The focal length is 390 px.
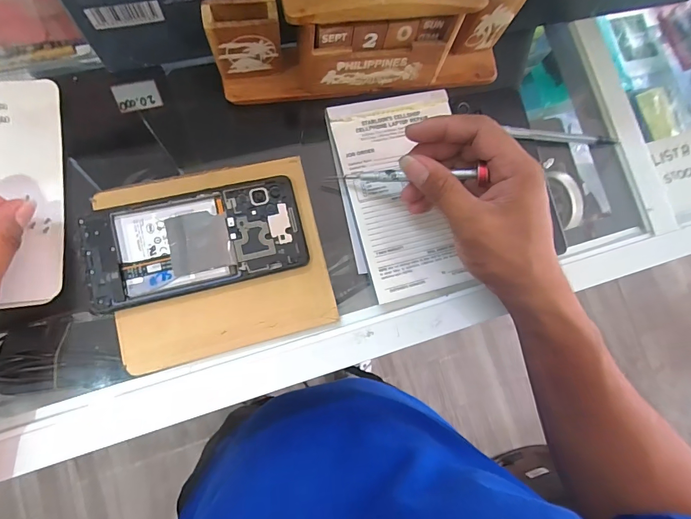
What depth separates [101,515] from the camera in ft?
3.98

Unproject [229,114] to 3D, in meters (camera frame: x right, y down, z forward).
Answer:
(-0.112, -0.139, 0.379)

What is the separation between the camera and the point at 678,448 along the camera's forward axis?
29.6cm

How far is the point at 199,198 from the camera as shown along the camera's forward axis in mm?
296

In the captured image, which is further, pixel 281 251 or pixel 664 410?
pixel 664 410

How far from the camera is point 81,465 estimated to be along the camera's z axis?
4.030 ft

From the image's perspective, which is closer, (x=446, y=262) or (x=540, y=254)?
(x=540, y=254)

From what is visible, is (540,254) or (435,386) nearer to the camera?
(540,254)

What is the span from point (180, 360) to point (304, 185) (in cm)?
16.2

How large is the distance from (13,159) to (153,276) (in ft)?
0.45

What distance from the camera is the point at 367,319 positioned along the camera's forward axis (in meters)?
0.31

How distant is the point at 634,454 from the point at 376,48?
1.145ft

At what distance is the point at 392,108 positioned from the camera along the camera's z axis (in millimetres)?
332

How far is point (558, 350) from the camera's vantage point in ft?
0.94

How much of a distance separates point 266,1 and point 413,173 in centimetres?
15.0

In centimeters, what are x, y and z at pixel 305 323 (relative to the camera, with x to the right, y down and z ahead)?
(-3.0, 4.8, 30.0)

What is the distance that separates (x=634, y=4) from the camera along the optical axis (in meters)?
0.37

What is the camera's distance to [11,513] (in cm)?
114.5

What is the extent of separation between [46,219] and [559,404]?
40.7 centimetres

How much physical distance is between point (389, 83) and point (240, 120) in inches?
6.04

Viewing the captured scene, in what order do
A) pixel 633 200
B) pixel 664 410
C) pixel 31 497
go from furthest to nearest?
pixel 664 410, pixel 31 497, pixel 633 200

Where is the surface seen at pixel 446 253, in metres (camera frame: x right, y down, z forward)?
(0.082, -0.005, 0.319)

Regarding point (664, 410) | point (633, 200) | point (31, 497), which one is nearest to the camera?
point (633, 200)
